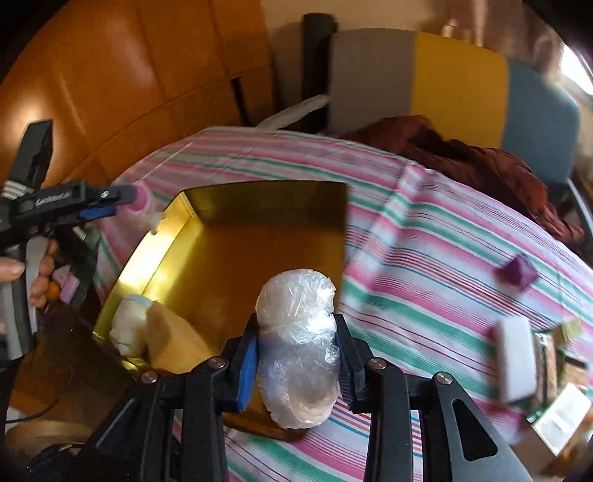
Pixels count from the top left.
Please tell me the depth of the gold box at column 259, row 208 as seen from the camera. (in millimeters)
338 mm

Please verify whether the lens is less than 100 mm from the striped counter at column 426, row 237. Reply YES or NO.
NO

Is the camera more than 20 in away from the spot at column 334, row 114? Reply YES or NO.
YES

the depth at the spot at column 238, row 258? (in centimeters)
29.2 cm

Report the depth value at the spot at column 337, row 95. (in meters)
0.801 m

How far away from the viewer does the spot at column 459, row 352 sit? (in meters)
0.174 m

